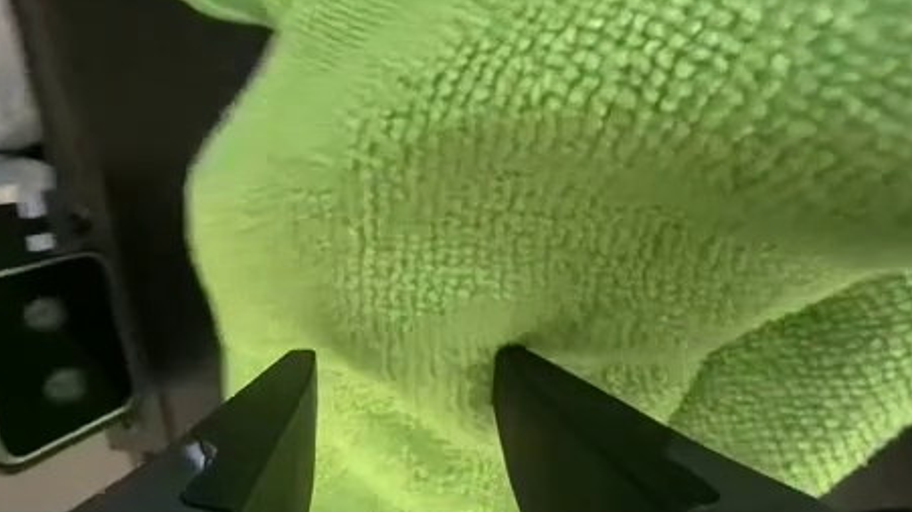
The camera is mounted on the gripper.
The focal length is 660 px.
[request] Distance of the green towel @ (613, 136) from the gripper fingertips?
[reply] 0.050 m.
